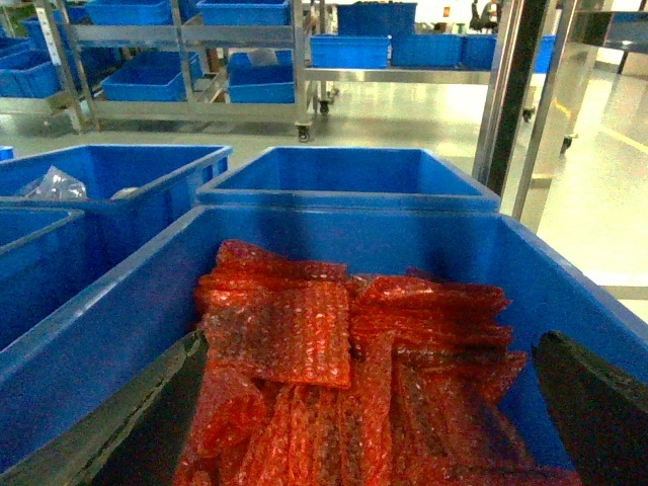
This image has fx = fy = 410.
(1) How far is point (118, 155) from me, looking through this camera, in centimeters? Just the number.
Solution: 92.3
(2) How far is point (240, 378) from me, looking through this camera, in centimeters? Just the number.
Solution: 28.9
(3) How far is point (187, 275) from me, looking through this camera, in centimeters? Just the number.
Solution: 39.2
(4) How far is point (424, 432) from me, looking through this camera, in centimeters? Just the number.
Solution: 28.0
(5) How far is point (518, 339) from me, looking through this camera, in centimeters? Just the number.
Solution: 36.9
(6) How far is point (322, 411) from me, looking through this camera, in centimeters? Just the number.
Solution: 28.5
